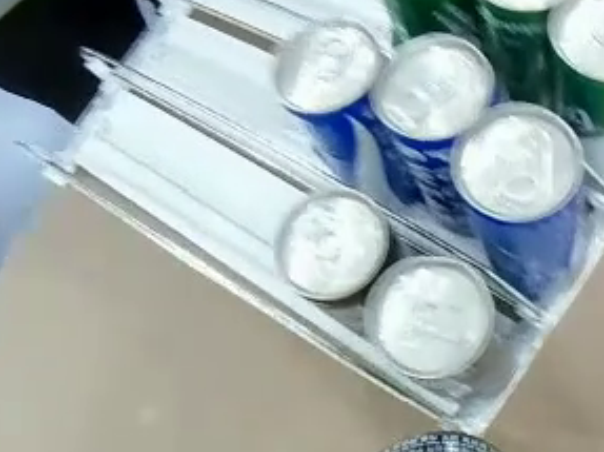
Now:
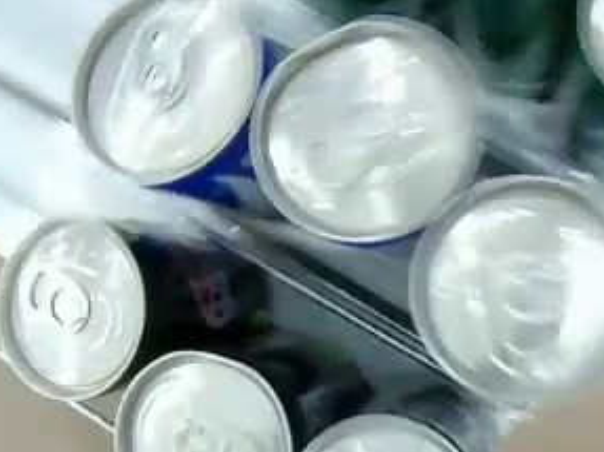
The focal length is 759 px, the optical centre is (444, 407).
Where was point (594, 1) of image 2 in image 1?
[557, 25]
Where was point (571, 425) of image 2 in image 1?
[580, 366]
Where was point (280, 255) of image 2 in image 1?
hidden
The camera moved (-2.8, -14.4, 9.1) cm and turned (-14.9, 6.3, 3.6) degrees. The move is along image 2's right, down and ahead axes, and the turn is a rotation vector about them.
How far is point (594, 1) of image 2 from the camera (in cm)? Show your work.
Same point in image 1: (557, 25)
Lens distortion: too large to triangulate
Estimated depth ≈ 15.5 cm
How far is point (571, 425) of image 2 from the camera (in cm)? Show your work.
Same point in image 1: (580, 366)
Lens distortion: small
With the camera's turn undone = (580, 366) rotated by (14.9, -6.3, -3.6) degrees = (490, 156)
Shift in y = 156 - 425 = -269 px
Pixels from centre = 156 - 407 = -251 px
Depth = (focal length * move down - pixels from centre * move ahead) / shift = (759 * (-14.4) - (-251) * 9.1) / (-269) = (-10929.6 - (-2284.1)) / (-269) = -8645.5 / (-269) = 32.1 cm
